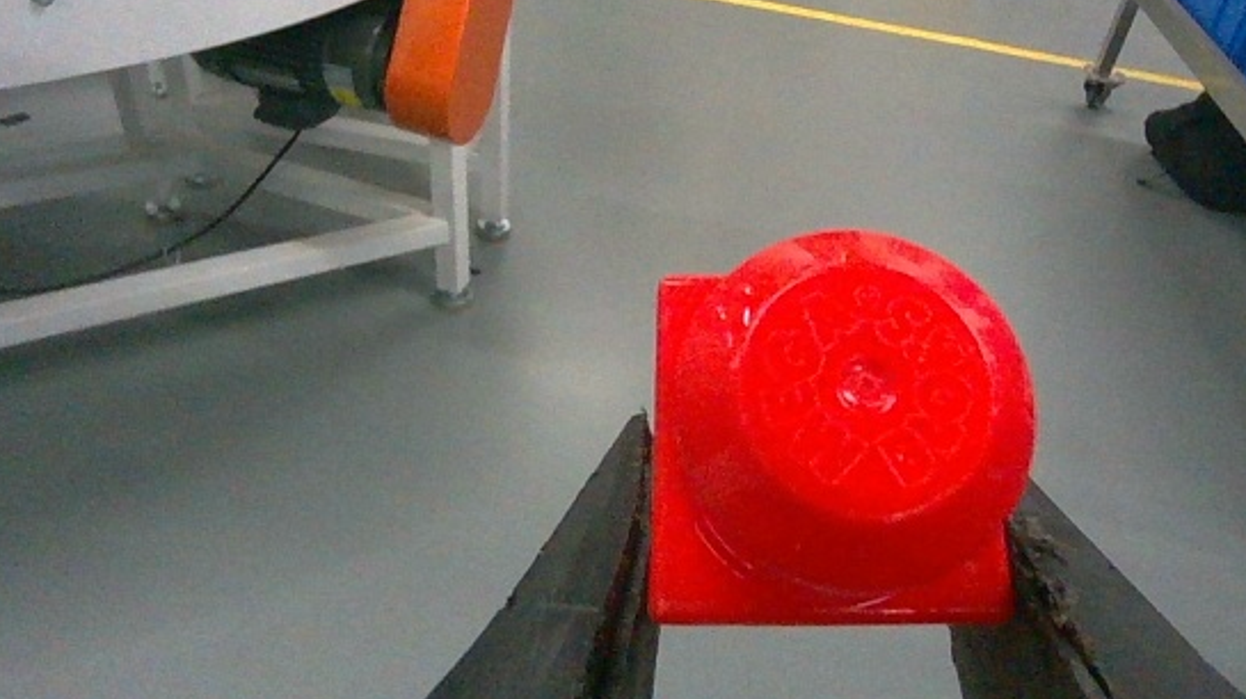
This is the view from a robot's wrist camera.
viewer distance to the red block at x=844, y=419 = 7 centimeters
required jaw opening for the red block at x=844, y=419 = 3 centimeters
